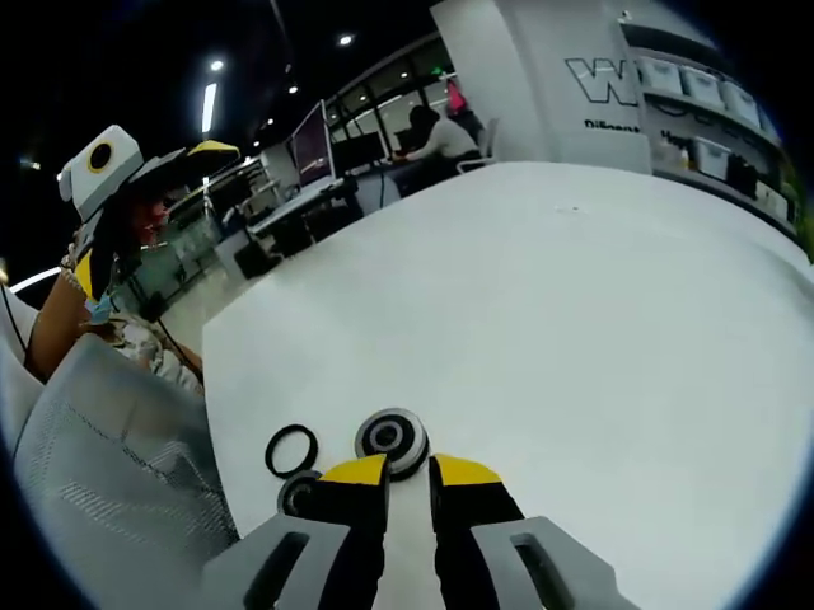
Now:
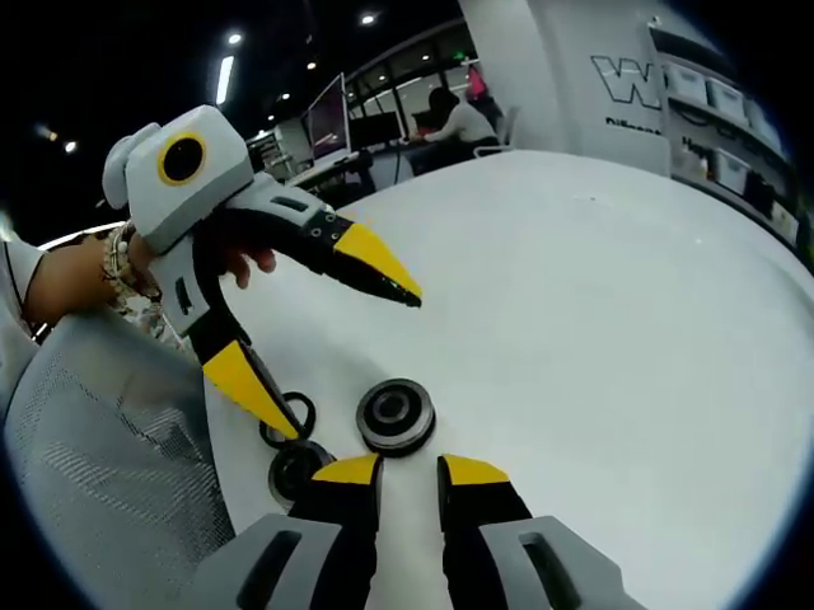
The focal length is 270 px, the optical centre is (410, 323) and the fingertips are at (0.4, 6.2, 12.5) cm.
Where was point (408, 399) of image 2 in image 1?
[402, 428]
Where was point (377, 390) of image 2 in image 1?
[372, 420]
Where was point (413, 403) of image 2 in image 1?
[407, 431]
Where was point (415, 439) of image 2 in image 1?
[410, 464]
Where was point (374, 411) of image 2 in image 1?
[371, 440]
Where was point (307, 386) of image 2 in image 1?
[307, 418]
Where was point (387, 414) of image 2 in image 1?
[383, 443]
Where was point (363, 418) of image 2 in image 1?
[361, 447]
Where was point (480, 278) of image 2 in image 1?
[465, 299]
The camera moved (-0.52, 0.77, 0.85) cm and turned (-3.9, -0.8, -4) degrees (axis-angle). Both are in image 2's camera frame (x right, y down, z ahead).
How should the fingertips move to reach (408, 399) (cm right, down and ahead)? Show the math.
Same point in image 1: (402, 428)
Lens distortion: small
With the camera's turn undone = (402, 428) rotated by (3.9, 0.8, 4) degrees = (399, 407)
Shift in x = 399 - 408 = -9 px, too small to triangulate
Depth ≈ 13.6 cm
Right of the camera = (x - centre x) * depth / focal length = (408 - 410) * 13.6 / 270 = -0.1 cm
Down from the camera = (y - centre y) * depth / focal length = (399 - 323) * 13.6 / 270 = 3.8 cm
Offset = (right, down, depth) - fingertips = (-0.1, 3.8, 13.6) - (0.4, 6.2, 12.5) = (-0.5, -2.4, 1.1) cm
Between the fingers? no
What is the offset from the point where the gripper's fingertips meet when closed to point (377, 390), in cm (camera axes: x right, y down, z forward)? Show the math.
Same point in image 1: (372, 420)
Lens distortion: small
With the camera's turn undone = (372, 420) rotated by (3.9, 0.8, 4) degrees = (371, 397)
Shift in y = 397 - 390 = 7 px, too small to triangulate
Depth ≈ 14.5 cm
Right of the camera ≈ -1.9 cm
Down from the camera ≈ 3.7 cm
Offset = (right, down, depth) - fingertips = (-1.9, 3.7, 14.5) - (0.4, 6.2, 12.5) = (-2.3, -2.5, 2.0) cm
Between the fingers? no
